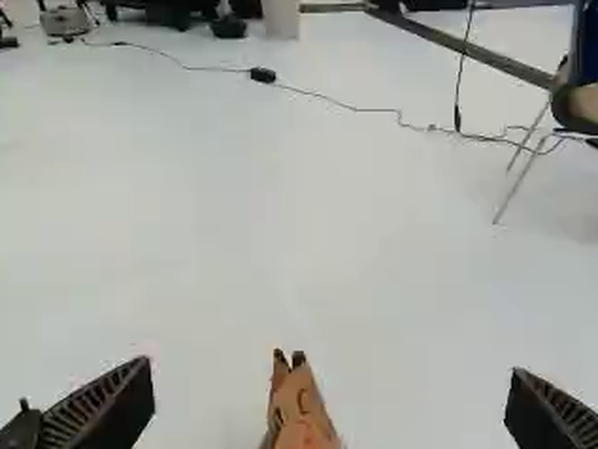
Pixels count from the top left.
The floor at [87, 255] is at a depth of 5.4 ft.
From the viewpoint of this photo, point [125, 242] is 5.6 ft away.
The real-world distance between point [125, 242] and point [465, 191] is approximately 4.6 ft.
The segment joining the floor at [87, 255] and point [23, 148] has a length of 3.5 ft.
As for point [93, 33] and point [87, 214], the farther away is point [93, 33].
